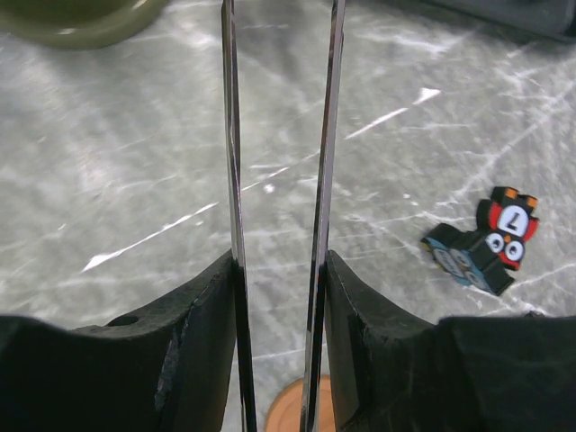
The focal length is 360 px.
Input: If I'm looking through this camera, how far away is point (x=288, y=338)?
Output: 30.0 cm
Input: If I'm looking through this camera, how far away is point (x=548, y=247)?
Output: 35.0 cm
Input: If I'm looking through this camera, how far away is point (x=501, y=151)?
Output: 33.0 cm
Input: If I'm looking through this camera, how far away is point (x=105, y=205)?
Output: 26.2 cm
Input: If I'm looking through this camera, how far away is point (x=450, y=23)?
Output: 30.8 cm
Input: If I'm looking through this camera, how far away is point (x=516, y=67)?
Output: 32.5 cm
